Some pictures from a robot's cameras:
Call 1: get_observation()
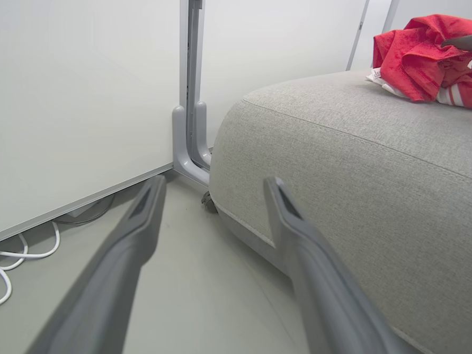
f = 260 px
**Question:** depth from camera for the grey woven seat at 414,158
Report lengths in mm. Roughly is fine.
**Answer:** 289 millimetres

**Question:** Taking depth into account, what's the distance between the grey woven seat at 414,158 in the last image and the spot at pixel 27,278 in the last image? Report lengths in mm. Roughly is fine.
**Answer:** 653 millimetres

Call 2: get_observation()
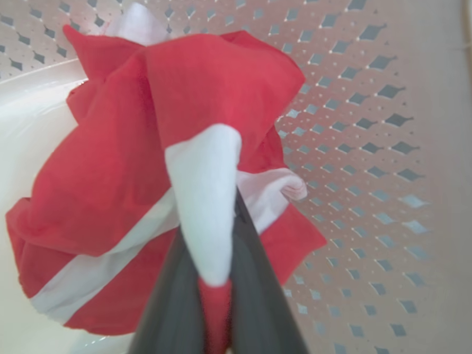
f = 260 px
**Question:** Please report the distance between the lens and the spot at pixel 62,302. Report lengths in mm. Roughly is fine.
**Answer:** 121 millimetres

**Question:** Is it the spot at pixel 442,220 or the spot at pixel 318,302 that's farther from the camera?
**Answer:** The spot at pixel 318,302

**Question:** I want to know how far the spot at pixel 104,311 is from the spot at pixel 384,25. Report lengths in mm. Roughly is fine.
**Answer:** 173 millimetres

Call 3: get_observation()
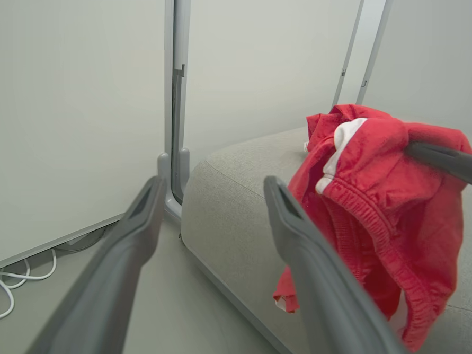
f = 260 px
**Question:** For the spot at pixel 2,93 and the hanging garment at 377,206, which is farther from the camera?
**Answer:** The spot at pixel 2,93

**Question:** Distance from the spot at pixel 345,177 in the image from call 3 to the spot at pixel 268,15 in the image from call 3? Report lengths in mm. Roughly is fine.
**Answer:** 859 millimetres

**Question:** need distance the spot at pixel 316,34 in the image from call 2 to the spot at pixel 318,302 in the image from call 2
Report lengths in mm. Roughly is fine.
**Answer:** 143 millimetres

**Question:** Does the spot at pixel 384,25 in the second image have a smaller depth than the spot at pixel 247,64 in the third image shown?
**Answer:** Yes

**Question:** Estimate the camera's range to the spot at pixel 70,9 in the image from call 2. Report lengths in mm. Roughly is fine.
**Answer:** 106 millimetres

